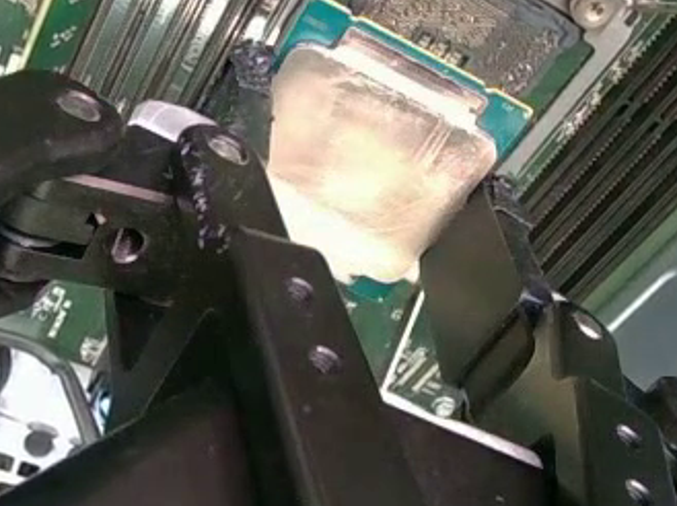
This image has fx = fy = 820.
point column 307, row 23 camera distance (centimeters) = 13
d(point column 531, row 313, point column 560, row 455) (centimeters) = 4
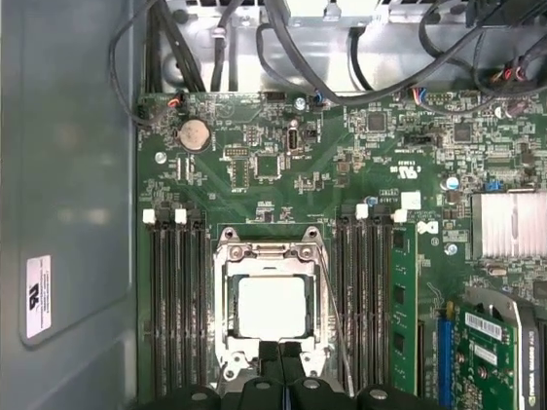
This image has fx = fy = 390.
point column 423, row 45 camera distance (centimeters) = 25
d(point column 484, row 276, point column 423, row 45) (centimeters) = 16
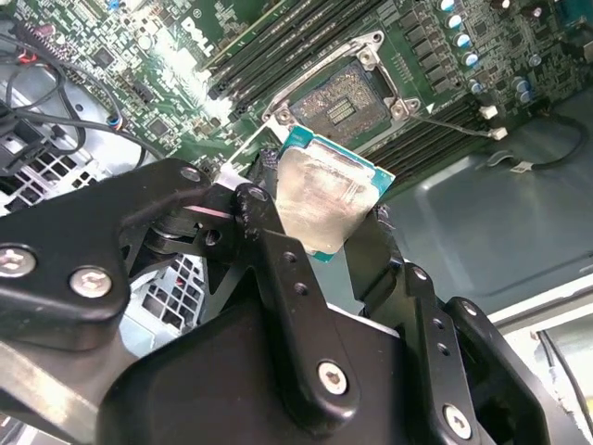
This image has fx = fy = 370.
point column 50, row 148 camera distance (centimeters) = 29
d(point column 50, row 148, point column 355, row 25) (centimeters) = 25
